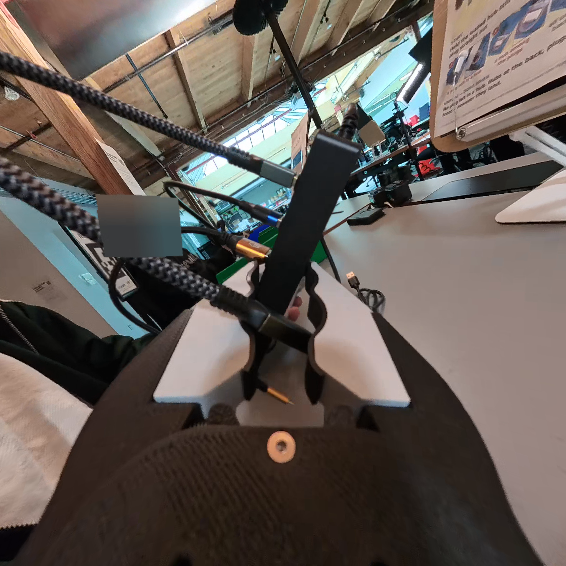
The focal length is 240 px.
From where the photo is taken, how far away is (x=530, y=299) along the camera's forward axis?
0.711 feet

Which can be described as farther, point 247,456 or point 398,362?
point 398,362

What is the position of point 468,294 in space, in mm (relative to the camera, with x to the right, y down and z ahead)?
(205, 12, 261)

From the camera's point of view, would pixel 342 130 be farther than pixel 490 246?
No

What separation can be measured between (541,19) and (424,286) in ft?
0.880

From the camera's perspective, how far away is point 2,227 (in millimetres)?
3138

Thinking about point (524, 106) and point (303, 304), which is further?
point (303, 304)

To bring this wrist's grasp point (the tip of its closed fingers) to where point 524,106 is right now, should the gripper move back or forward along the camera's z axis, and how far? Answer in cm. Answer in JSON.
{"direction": "forward", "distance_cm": 8.2}

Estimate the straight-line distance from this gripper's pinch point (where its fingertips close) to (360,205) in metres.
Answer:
0.918

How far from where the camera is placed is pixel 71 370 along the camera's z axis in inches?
12.63

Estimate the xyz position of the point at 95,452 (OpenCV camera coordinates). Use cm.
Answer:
(-4.1, 3.7, 5.2)

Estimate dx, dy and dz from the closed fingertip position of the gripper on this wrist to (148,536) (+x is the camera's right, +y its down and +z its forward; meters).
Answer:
(-0.022, 0.056, -0.114)

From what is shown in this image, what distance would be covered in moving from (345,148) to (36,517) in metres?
0.343

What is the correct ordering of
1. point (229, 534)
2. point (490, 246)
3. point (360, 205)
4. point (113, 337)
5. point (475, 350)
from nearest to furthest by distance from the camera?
point (229, 534) < point (475, 350) < point (490, 246) < point (113, 337) < point (360, 205)

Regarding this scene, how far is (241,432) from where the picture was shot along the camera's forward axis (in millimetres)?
52

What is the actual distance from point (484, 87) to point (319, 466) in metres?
0.408

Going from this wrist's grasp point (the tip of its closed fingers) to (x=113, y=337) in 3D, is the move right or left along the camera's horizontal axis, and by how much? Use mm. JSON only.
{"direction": "left", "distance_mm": 308}

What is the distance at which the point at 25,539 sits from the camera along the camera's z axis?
0.171 m

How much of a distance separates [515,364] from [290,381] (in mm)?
213

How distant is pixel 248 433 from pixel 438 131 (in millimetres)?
442

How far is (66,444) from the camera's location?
0.804 feet

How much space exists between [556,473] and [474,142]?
0.352m

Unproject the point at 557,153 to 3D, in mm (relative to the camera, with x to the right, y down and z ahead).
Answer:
(356, -168, 308)

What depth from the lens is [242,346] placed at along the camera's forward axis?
78 mm

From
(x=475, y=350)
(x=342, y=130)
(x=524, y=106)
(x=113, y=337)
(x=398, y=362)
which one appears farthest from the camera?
(x=113, y=337)

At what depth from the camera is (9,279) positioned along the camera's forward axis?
3257 mm

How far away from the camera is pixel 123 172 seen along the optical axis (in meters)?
1.771
